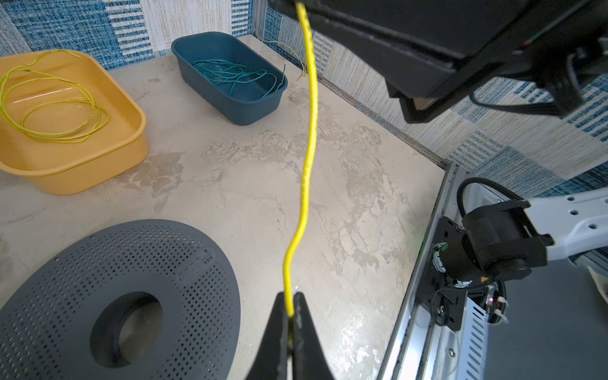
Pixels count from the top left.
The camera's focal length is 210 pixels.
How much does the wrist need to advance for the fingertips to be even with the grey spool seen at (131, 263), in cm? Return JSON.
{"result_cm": 10.4}
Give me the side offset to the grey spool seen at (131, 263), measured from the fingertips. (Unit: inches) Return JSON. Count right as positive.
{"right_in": -6.5}
